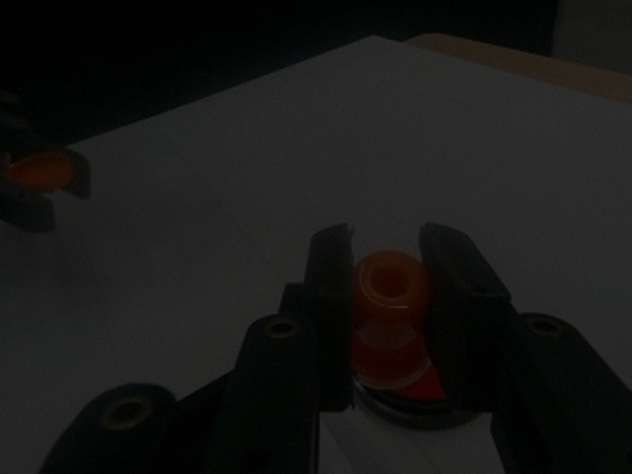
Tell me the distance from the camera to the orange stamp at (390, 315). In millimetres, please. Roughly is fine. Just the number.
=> 87
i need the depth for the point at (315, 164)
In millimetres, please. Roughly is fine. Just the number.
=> 330
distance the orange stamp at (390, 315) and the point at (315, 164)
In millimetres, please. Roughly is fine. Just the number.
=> 253
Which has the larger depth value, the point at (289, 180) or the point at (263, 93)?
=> point at (263, 93)
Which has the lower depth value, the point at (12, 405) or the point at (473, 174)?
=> point at (12, 405)
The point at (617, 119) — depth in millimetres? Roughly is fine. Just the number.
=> 299
